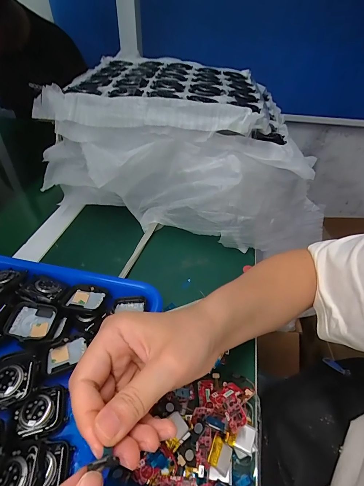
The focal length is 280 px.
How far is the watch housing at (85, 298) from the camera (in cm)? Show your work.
Opposite edges: (66, 294), (103, 301)
True size ≈ 4.0 cm
Size in pixels = √((103 − 66)² + (301 − 294)²) = 38 px
Distance = focal length × true size ÷ size in pixels = 280 × 4.0 ÷ 38 = 29.5 cm
